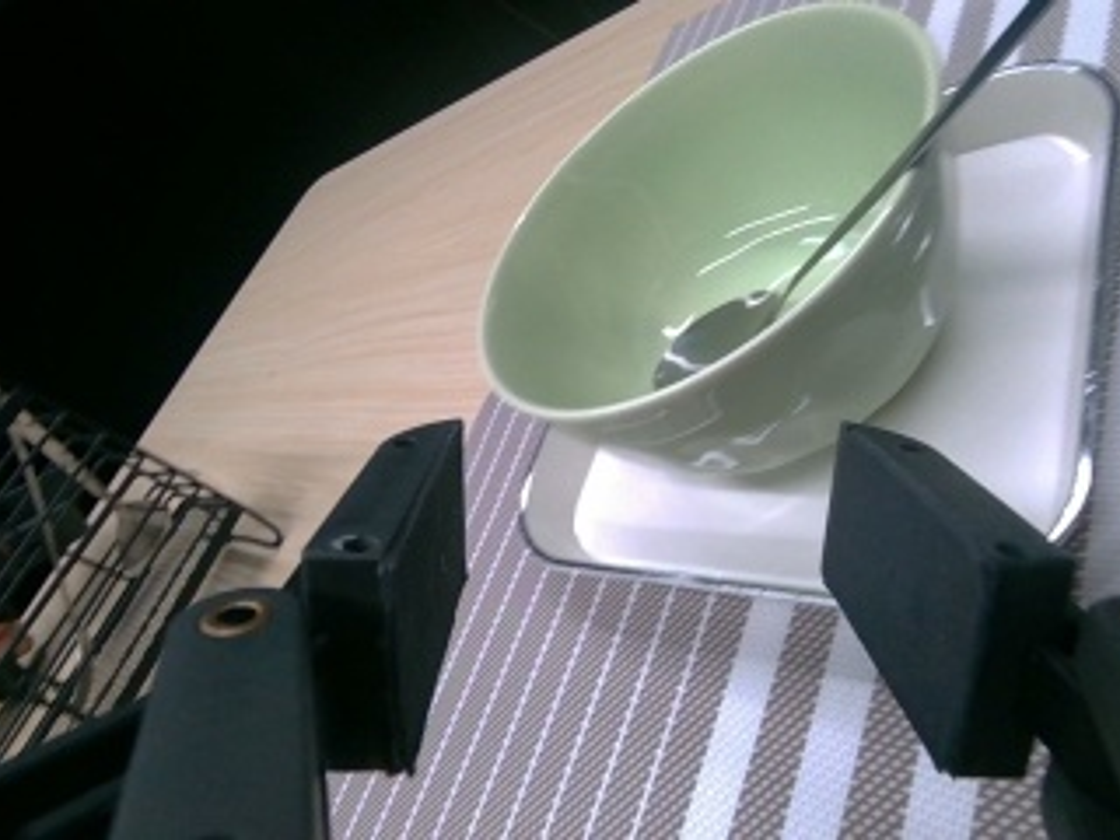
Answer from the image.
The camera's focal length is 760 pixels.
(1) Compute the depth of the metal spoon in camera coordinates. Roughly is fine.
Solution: Roughly 23 cm.
